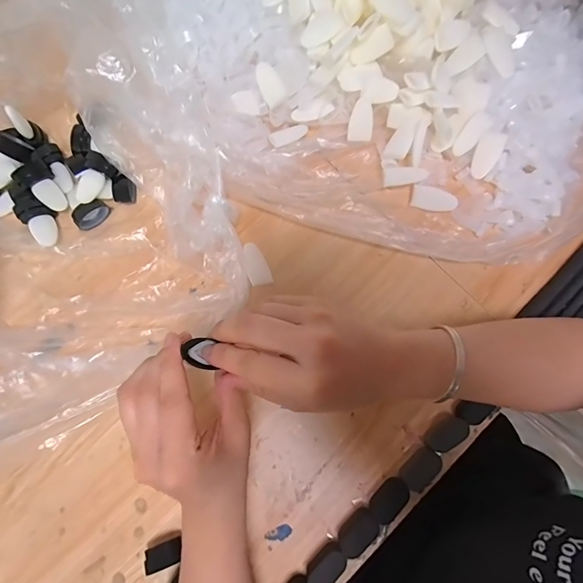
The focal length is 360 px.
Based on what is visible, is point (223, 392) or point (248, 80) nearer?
point (223, 392)

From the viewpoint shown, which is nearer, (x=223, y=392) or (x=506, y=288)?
(x=223, y=392)

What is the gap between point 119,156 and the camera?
344 millimetres

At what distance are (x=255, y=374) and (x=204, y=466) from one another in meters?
0.063

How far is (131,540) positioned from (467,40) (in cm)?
57.0

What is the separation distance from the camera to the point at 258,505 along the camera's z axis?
31.3 centimetres

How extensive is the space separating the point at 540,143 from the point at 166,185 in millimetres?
375

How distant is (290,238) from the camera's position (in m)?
0.362

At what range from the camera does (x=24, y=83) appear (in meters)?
0.333

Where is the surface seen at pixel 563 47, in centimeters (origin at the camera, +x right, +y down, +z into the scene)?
(28.0, -25.1, 36.7)

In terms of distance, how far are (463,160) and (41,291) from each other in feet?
1.444

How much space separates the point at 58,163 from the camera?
0.367m

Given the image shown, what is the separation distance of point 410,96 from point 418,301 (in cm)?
20.5

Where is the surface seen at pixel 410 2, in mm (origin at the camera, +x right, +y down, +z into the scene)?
(116, -280, 345)

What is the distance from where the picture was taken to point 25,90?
1.122 feet

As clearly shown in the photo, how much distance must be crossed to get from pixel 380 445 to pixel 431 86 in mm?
347

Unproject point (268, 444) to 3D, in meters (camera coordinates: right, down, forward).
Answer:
(-0.020, 0.138, 0.321)

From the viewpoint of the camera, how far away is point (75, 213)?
1.173ft

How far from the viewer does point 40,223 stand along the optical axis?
35.2 cm

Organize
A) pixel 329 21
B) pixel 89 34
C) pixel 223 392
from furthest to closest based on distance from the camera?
1. pixel 329 21
2. pixel 89 34
3. pixel 223 392

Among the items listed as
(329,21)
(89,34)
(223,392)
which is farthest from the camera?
(329,21)

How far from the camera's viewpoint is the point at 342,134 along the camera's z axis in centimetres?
37.4
